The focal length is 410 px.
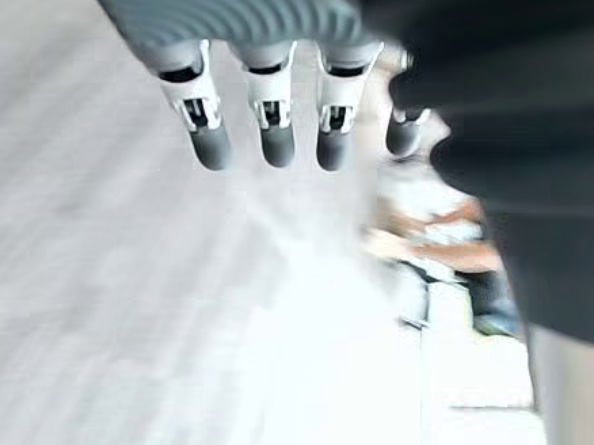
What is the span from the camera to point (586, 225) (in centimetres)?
6.5

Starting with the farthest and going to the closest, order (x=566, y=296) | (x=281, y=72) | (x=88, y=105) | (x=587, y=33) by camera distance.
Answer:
(x=88, y=105)
(x=281, y=72)
(x=566, y=296)
(x=587, y=33)

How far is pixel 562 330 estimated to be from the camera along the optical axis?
7.6 cm

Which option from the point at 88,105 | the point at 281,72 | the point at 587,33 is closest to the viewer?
the point at 587,33

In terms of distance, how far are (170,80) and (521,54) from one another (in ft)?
0.328

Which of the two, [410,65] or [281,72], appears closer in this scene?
[410,65]

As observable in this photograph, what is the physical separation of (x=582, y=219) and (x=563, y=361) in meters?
0.031

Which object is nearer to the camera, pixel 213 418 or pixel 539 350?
pixel 539 350

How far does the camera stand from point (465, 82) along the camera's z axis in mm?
60

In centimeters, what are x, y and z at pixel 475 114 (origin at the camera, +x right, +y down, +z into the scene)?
(2.8, -1.7, 6.3)

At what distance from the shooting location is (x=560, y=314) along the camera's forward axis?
0.244 feet

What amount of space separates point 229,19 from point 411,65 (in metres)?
0.038

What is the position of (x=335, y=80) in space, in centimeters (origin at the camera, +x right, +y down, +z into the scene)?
(1.3, -4.9, 14.0)

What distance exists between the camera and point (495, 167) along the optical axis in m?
0.065

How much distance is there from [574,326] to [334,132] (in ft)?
0.390

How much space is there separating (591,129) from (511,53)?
0.050 feet

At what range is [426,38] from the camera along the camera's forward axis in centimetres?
6.1

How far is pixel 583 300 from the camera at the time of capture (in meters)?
0.071

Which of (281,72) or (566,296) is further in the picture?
(281,72)

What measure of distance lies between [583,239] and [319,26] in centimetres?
6.0

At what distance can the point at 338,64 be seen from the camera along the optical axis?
13.0 centimetres

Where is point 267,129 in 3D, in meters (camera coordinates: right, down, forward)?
(-0.012, -0.039, 0.170)

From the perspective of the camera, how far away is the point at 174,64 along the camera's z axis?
0.358 feet
